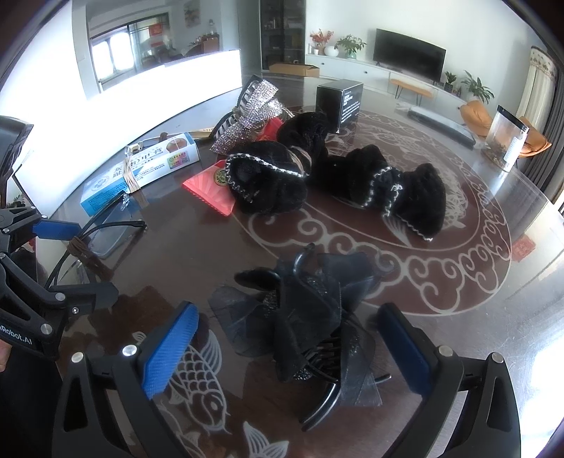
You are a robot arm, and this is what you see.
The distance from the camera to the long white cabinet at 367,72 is 188.6 cm.
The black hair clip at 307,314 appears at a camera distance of 8.8 cm.
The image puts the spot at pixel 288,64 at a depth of 211.5 cm.
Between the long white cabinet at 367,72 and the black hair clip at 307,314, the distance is 291.0 cm.
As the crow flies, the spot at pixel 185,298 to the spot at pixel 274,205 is 7.8 cm.
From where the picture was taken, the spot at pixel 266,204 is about 12.9 cm away.
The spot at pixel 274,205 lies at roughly 13.0 cm from the camera.
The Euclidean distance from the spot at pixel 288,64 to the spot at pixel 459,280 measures 306.8 cm.
